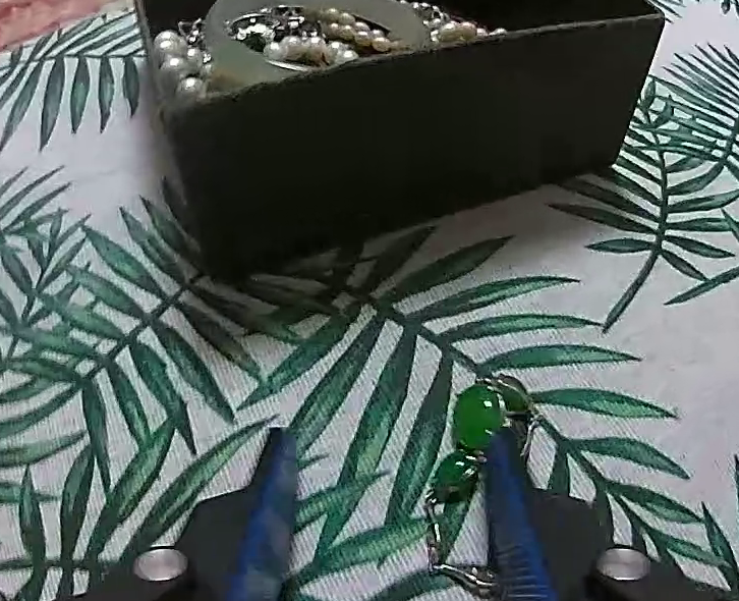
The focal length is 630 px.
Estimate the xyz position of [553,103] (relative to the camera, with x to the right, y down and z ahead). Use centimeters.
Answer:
(4.7, -5.0, 15.0)

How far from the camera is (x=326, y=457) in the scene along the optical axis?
132 millimetres

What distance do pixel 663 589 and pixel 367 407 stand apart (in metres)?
0.08

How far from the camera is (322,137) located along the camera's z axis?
130mm

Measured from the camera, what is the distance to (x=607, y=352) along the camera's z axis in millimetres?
147

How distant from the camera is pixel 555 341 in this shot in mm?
149

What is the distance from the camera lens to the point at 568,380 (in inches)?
5.62

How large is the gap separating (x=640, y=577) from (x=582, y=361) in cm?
7.8

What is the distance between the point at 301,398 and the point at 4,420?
75 millimetres

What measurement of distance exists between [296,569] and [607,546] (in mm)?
62

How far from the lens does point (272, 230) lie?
0.15m

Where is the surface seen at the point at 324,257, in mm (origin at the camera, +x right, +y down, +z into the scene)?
(-12, -11, 163)

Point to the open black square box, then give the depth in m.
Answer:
(395, 127), 0.137 m

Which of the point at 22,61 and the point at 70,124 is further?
the point at 22,61

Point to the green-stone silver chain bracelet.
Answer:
[476,463]

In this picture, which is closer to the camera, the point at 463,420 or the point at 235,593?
the point at 235,593

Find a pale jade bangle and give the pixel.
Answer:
(308,31)

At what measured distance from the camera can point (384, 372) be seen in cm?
14.4

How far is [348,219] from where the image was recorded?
0.16 m
